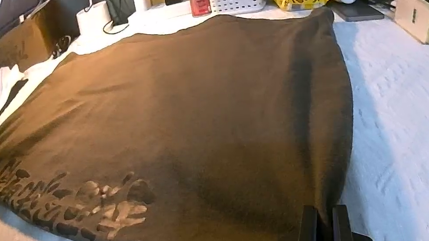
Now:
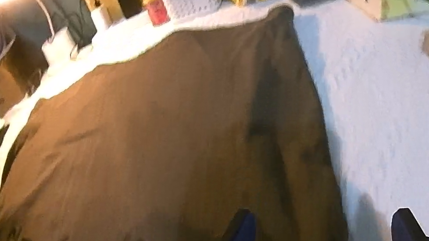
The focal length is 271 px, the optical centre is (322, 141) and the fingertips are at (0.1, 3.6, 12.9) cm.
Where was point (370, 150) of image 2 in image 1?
[410, 159]
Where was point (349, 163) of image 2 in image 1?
[388, 167]
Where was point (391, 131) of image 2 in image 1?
out of view
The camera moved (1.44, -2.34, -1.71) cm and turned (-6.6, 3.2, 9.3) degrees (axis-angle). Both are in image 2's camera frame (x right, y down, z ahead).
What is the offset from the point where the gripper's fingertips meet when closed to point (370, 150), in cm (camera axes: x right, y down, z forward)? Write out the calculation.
Match in image 1: (410, 159)
Lens distortion: small
Corrected for the turn = (410, 159) rotated by (6.6, -3.2, -9.3) degrees = (393, 115)
Disparity in y = 115 − 150 = -35 px
Pixels from centre = 115 − 141 = -26 px
Depth = (focal length × move down − pixels from centre × move ahead) ÷ disparity = (271 × (-2.34) − (-26) × (-1.71)) ÷ (-35) = (-634.14 − 44.46) ÷ (-35) = -678.6 ÷ (-35) = 19.4 cm
Right of the camera = (x − centre x) × depth ÷ focal length = (370 − 322) × 19.4 ÷ 271 = 3.4 cm
Down from the camera = (y − centre y) × depth ÷ focal length = (150 − 141) × 19.4 ÷ 271 = 0.6 cm
From the fingertips = (right, down, depth) − fingertips = (3.4, 0.6, 19.4) − (0.1, 3.6, 12.9) = (3.3, -3.0, 6.5) cm
Between the fingers? no
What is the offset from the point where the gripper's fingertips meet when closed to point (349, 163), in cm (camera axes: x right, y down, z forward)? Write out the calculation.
Match in image 1: (388, 167)
Lens distortion: small
Corrected for the turn = (388, 167) rotated by (6.6, -3.2, -9.3) degrees = (373, 126)
Disparity in y = 126 − 163 = -37 px
Pixels from centre = 126 − 141 = -15 px
Depth = (focal length × move down − pixels from centre × move ahead) ÷ disparity = (271 × (-2.34) − (-15) × (-1.71)) ÷ (-37) = (-634.14 − 25.65) ÷ (-37) = -659.79 ÷ (-37) = 17.8 cm
Right of the camera = (x − centre x) × depth ÷ focal length = (349 − 322) × 17.8 ÷ 271 = 1.8 cm
Down from the camera = (y − centre y) × depth ÷ focal length = (163 − 141) × 17.8 ÷ 271 = 1.4 cm
From the fingertips = (right, down, depth) − fingertips = (1.8, 1.4, 17.8) − (0.1, 3.6, 12.9) = (1.7, -2.2, 4.9) cm
Between the fingers? no
